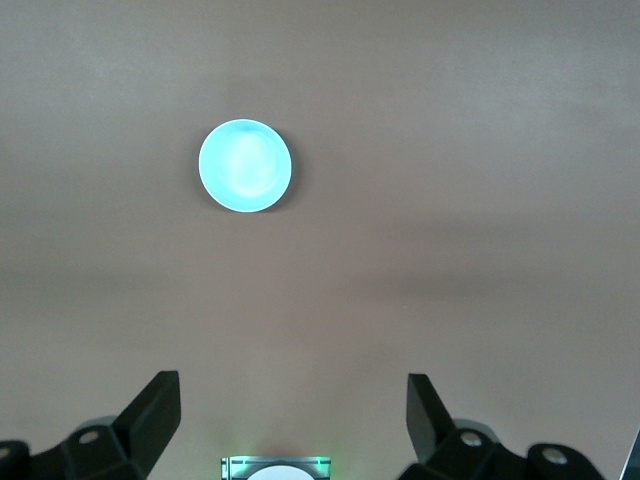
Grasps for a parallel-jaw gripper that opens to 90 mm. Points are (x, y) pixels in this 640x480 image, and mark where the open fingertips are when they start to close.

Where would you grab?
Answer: [[258, 187], [270, 211]]

